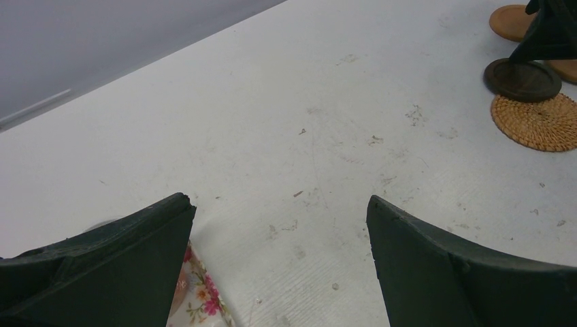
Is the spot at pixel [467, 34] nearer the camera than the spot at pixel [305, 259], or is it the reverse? the spot at pixel [305, 259]
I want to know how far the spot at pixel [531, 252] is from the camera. around 0.290 m
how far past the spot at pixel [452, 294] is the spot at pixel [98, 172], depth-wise around 0.324 m
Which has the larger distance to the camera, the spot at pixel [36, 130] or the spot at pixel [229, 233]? the spot at pixel [36, 130]
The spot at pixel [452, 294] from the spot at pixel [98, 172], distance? around 0.438 m
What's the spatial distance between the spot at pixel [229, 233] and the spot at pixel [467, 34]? around 0.475 m
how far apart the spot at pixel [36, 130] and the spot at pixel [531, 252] around 0.663 m
